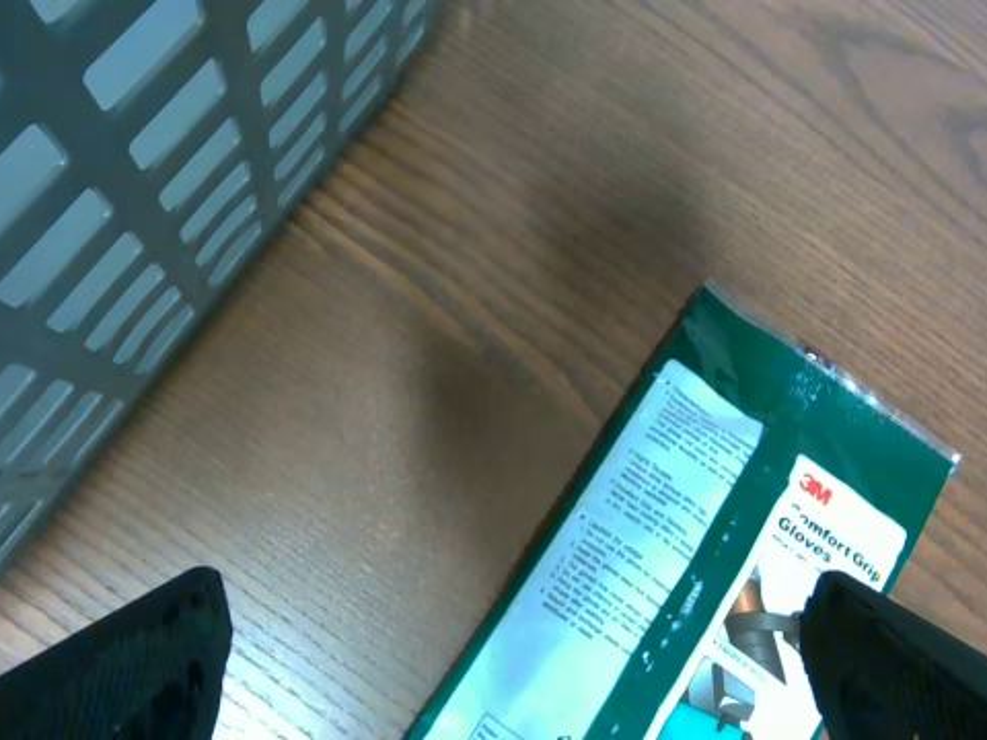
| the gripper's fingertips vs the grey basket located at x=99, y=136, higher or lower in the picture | lower |
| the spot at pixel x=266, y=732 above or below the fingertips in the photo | below |
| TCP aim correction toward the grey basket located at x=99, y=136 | left by 0.073 m, up by 0.058 m |
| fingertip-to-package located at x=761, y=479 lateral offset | right by 0.105 m |
